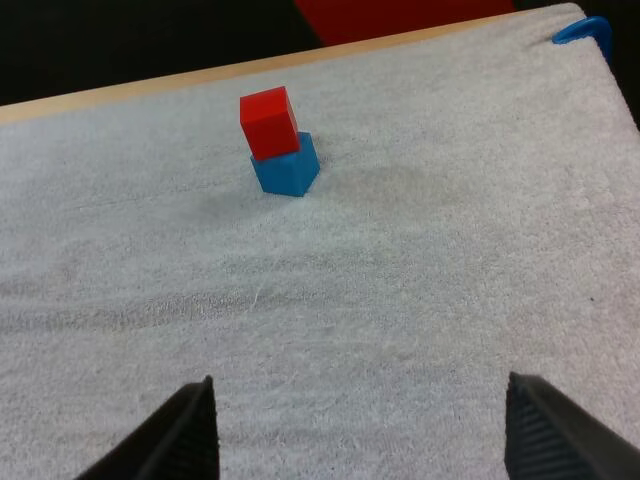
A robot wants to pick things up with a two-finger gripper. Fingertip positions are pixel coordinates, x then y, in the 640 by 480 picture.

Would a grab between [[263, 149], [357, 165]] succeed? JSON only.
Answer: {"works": false, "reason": "finger_hits_object"}

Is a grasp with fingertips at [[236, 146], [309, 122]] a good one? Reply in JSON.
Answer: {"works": true}

